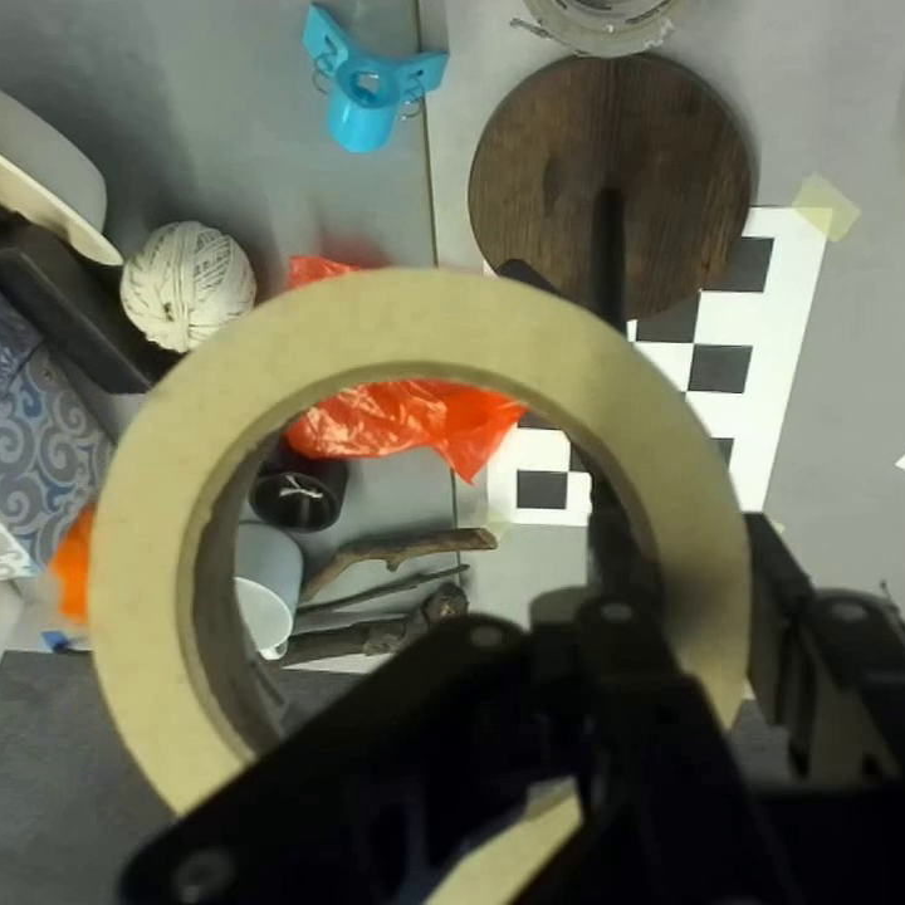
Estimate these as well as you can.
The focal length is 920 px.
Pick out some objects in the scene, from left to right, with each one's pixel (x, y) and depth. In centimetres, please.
1. ball of white twine: [189, 279], 56.3 cm
2. white paper cup: [269, 564], 75.3 cm
3. blue plastic clip: [368, 93], 49.3 cm
4. brown wooden stick: [394, 552], 75.9 cm
5. orange plastic bag: [465, 426], 66.9 cm
6. round dark wooden board: [644, 128], 53.7 cm
7. checkerboard paper: [732, 351], 64.4 cm
8. yellow sticky note: [817, 200], 56.9 cm

